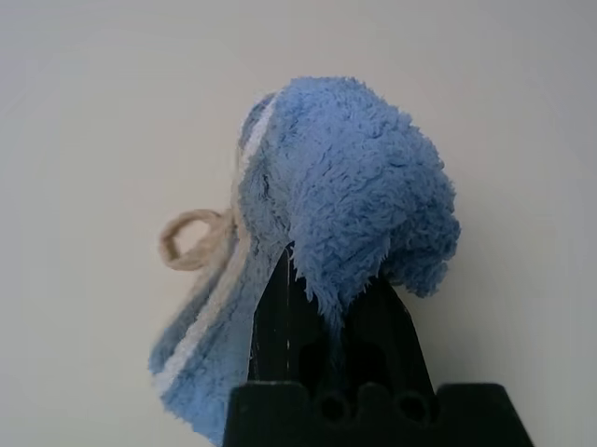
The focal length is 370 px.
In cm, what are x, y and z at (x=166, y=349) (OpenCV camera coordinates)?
(-4.8, 4.8, 13.8)

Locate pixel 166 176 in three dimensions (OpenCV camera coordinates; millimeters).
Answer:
(-68, -25, 196)

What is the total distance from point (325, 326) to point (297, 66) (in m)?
0.175

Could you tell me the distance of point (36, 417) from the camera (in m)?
0.166

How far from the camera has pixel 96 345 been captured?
17.4 cm

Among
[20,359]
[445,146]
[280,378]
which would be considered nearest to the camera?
[280,378]

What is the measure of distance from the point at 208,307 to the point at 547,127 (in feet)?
0.733

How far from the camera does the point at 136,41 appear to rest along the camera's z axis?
21.2 centimetres

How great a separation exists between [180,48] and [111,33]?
41mm

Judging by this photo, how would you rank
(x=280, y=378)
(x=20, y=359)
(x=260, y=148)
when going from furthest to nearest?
(x=20, y=359)
(x=260, y=148)
(x=280, y=378)

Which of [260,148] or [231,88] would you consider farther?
[231,88]

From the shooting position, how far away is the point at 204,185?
0.196m

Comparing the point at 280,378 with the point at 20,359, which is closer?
the point at 280,378

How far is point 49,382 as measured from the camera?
6.66 inches

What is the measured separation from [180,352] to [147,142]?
118 millimetres

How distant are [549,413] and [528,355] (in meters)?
0.029

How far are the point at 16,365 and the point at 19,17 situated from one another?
0.193 metres

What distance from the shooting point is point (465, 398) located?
0.061 meters

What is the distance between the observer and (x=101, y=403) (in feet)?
0.554

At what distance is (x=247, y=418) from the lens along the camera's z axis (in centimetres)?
5.7

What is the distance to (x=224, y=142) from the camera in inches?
7.96

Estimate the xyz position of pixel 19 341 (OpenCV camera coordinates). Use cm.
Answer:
(-13.0, 5.6, 17.2)

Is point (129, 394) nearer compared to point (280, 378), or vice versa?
point (280, 378)
